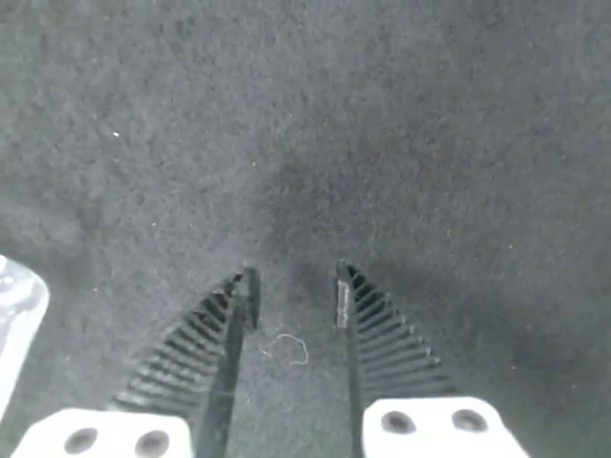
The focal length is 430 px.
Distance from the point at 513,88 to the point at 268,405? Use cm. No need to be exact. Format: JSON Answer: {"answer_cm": 13}
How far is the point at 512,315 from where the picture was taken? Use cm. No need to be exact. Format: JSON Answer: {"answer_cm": 14}
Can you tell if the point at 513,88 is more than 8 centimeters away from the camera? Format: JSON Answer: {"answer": true}
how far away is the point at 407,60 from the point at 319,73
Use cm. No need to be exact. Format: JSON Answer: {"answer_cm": 3}
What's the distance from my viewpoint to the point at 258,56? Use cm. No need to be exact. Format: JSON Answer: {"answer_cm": 13}
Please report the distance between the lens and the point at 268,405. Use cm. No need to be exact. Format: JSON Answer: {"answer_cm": 14}
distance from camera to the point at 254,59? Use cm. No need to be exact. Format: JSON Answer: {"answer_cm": 13}
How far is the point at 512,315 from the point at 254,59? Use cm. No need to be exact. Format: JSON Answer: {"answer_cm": 11}
